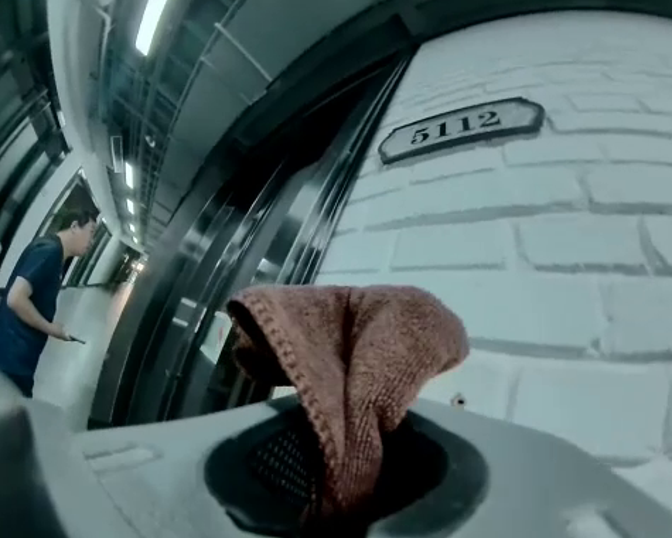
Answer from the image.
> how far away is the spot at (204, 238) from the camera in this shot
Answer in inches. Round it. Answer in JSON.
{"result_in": 70}
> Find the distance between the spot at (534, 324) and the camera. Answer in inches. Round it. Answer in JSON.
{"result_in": 4}
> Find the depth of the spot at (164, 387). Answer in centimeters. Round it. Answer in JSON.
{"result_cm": 81}
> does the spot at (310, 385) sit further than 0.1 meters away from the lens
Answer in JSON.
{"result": false}
